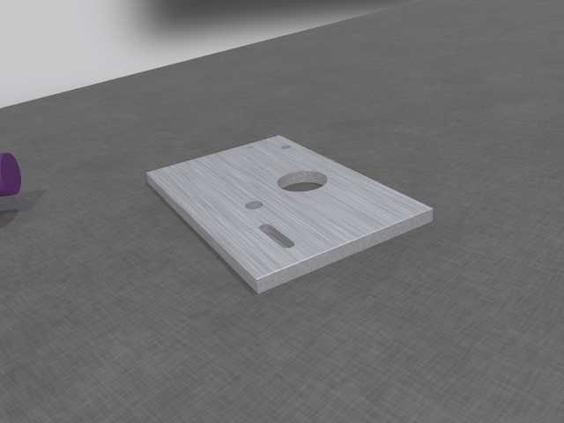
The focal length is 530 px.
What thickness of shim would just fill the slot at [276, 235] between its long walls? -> approx. 0.3 inches
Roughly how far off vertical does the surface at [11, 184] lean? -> approx. 0 degrees
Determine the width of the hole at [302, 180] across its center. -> approx. 1.4 inches
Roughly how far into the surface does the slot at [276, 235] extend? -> approx. 0.3 inches
